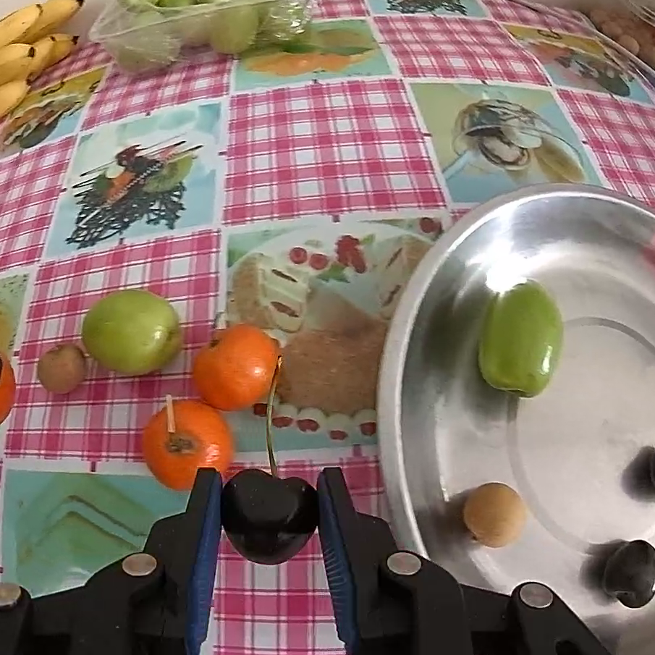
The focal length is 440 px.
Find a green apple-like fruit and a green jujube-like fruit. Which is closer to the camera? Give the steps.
Green apple-like fruit: at (131, 331), depth ≈ 18.3 cm
Green jujube-like fruit: at (520, 339), depth ≈ 15.1 cm
Compare the depths: 15.1 < 18.3
Answer: green jujube-like fruit
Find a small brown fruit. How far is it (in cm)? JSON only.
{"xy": [62, 368], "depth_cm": 19.8}
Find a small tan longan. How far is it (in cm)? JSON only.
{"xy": [493, 514], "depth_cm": 14.3}
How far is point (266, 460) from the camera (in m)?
0.186
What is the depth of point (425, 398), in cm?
17.0
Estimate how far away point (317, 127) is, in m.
0.248
